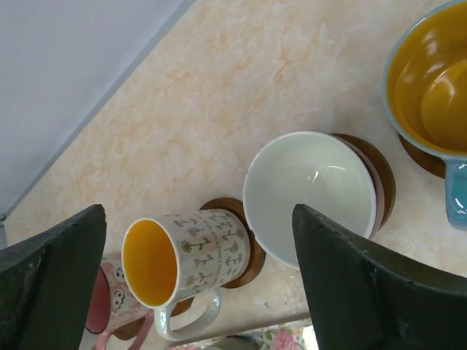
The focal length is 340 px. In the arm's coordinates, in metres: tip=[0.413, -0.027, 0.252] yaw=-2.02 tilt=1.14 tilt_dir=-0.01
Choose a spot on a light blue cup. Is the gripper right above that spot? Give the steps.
Light blue cup: at (464, 76)
Spot straight below the gripper: (367, 202)
Offset right in the picture ≈ 0.080 m
Offset up in the picture ≈ 0.099 m
Picture right, in the arm's axes = (cos(yaw), sin(yaw)) = (cos(-2.02), sin(-2.02)) = (-0.434, -0.901)
Picture up, in the arm's axes = (-sin(yaw), cos(yaw)) = (0.901, -0.434)
Move = offset right * picture right + offset up * picture up = 0.080 * (-0.434, -0.901) + 0.099 * (0.901, -0.434) = (0.054, -0.115) m
New position = tip + move = (0.413, -0.027) + (0.054, -0.115) = (0.467, -0.142) m
Distance to move = sqrt(0.054^2 + (-0.115)^2) = 0.127 m
Lined up (within 0.02 m)? 0.127 >= 0.02, so no
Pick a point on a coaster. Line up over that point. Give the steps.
Coaster: at (228, 203)
Spot straight below the gripper: (367, 202)
Offset right in the picture ≈ -0.162 m
Offset up in the picture ≈ -0.004 m
Picture right, in the arm's axes = (cos(yaw), sin(yaw)) = (cos(-2.02), sin(-2.02)) = (-0.434, -0.901)
Picture up, in the arm's axes = (-sin(yaw), cos(yaw)) = (0.901, -0.434)
Move = offset right * picture right + offset up * picture up = -0.162 * (-0.434, -0.901) + (-0.004) * (0.901, -0.434) = (0.067, 0.148) m
New position = tip + move = (0.413, -0.027) + (0.067, 0.148) = (0.480, 0.121) m
Distance to move = sqrt(0.067^2 + 0.148^2) = 0.162 m
Lined up before the move (within 0.02 m)? 0.162 >= 0.02, so no
